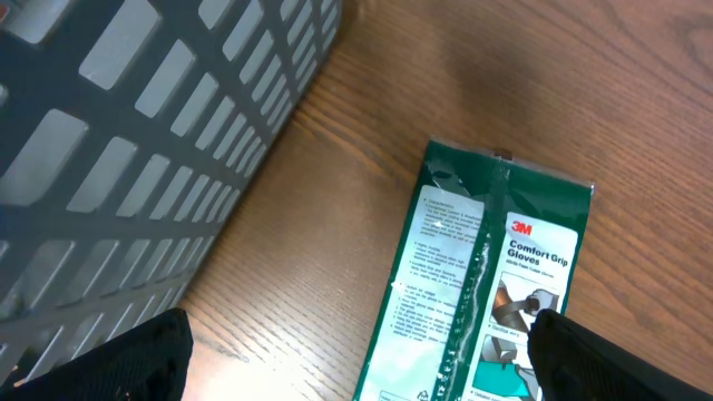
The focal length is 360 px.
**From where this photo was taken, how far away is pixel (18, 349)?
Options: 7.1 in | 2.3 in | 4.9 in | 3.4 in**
4.9 in

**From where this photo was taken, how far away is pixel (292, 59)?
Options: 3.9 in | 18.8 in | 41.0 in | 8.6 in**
8.6 in

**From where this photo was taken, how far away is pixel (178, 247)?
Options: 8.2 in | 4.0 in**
8.2 in

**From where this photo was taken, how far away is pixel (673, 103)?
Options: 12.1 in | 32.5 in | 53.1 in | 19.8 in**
12.1 in

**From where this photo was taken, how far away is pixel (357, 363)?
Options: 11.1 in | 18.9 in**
11.1 in

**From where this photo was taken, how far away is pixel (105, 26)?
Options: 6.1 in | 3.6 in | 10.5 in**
3.6 in

